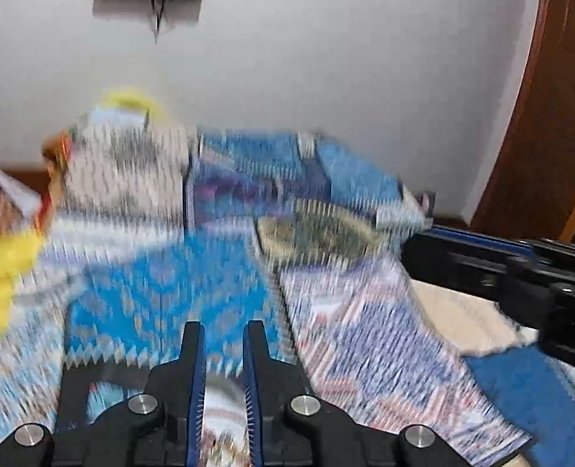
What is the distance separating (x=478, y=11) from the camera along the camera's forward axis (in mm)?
1576

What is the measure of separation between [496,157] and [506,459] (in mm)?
2279

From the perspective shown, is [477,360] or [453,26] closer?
[477,360]

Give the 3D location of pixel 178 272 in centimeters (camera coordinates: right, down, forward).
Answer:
(-12.2, 4.4, 40.4)

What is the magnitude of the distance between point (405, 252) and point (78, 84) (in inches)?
58.96

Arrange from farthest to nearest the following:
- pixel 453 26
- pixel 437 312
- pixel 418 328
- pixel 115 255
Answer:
pixel 453 26 → pixel 115 255 → pixel 437 312 → pixel 418 328

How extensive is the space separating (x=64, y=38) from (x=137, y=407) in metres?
1.522

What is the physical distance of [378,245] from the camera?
24.68 inches

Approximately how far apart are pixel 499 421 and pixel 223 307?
0.302 meters

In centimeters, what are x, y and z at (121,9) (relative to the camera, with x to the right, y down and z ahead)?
(-59.1, -86.3, 112.3)

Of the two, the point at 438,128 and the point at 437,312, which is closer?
the point at 437,312

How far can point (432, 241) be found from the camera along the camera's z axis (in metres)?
0.134

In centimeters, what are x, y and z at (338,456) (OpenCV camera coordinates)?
(1.2, 4.3, 6.3)

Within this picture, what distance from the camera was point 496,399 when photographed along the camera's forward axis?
299 mm

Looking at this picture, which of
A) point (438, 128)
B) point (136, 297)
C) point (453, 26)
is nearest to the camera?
point (136, 297)

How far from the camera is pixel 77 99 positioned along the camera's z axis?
124.6cm

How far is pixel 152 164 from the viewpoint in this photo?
2.058 ft

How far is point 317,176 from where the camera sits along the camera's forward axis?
0.864 meters

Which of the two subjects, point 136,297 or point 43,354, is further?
point 136,297

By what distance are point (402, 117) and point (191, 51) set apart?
1088mm

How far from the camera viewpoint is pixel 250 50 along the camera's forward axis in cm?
138.7

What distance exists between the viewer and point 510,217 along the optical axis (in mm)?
1921

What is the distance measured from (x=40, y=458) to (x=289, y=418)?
54 mm
